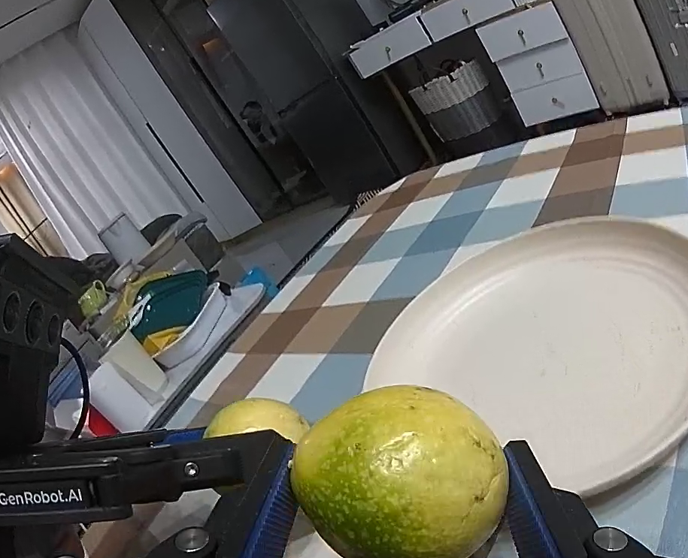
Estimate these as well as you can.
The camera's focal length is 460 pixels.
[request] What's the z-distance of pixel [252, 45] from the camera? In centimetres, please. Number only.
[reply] 223.1
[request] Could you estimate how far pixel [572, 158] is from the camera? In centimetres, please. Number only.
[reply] 41.9
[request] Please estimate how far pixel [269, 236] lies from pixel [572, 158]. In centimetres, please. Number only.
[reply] 286.8
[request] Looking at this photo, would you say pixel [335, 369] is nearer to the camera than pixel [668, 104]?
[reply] yes
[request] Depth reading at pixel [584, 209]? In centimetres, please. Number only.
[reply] 32.5
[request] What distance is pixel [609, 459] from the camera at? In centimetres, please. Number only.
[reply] 15.0
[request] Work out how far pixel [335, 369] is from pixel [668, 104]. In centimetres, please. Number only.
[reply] 173.9
